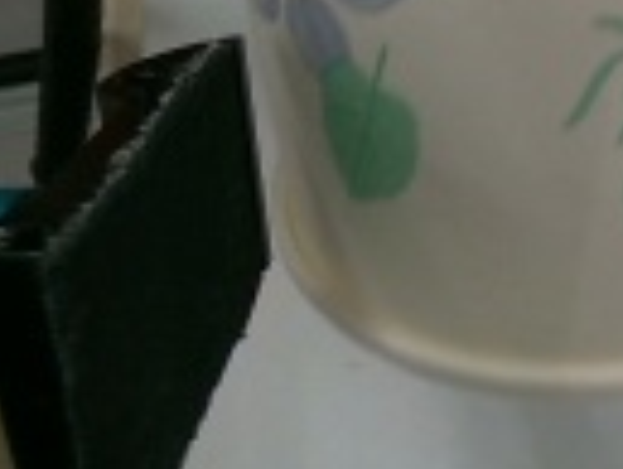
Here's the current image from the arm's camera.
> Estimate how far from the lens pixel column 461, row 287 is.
10 cm
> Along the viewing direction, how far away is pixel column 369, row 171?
10 cm
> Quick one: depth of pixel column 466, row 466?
21 cm
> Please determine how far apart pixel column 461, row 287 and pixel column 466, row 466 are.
12 cm
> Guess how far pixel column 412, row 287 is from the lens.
10 cm
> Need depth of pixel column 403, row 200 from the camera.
10 cm
